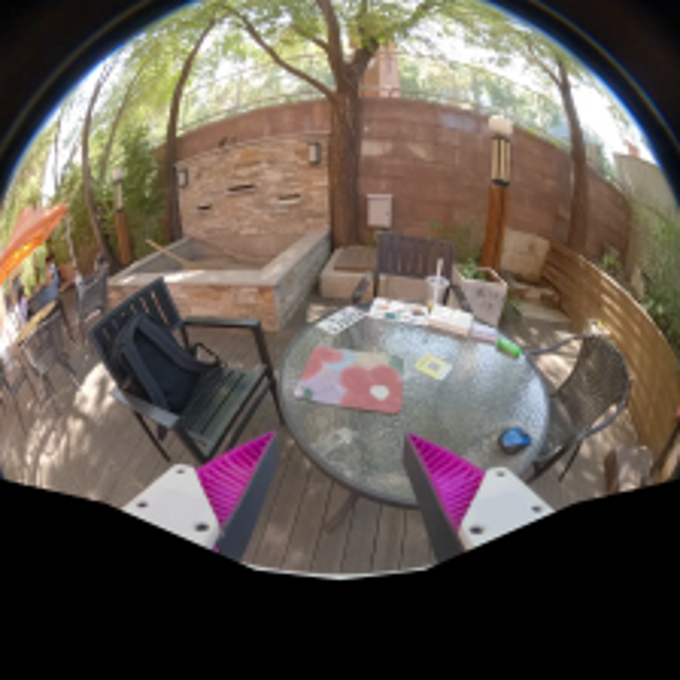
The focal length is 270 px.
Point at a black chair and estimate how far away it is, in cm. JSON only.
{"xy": [220, 408], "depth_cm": 97.4}
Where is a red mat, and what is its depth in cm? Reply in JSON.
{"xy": [353, 384], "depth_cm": 65.9}
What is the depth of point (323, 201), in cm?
315.1
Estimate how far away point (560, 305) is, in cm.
263.7
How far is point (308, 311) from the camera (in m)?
2.47
